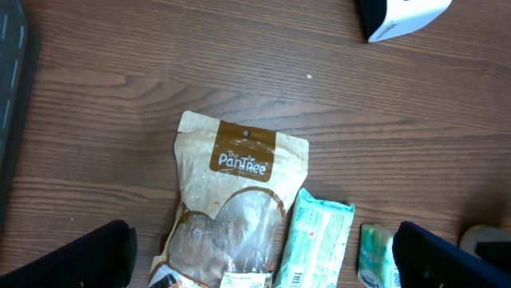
With x increasing to the right across the image, is the x-coordinate of the PanTree snack pouch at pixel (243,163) less than that of the teal packet at pixel (322,221)?
yes

Which side of the PanTree snack pouch, right or left in the image, would need padding to protect it from a sideways knock against the teal packet at pixel (322,221)?
right

To get closer to the barcode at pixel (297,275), which way should the gripper slide sideways in the camera's view, left or right?
right

